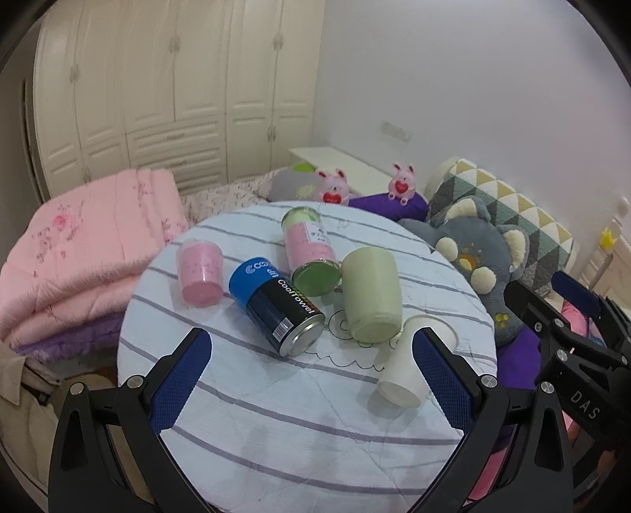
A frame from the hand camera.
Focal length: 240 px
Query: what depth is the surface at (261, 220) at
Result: 18.1 in
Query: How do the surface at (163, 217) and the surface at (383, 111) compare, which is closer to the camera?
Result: The surface at (163, 217)
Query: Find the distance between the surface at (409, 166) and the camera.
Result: 34.5 in
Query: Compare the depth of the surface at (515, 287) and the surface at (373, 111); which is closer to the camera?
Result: The surface at (515, 287)
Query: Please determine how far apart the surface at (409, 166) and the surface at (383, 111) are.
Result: 27.8 in
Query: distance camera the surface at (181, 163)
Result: 62.9 in
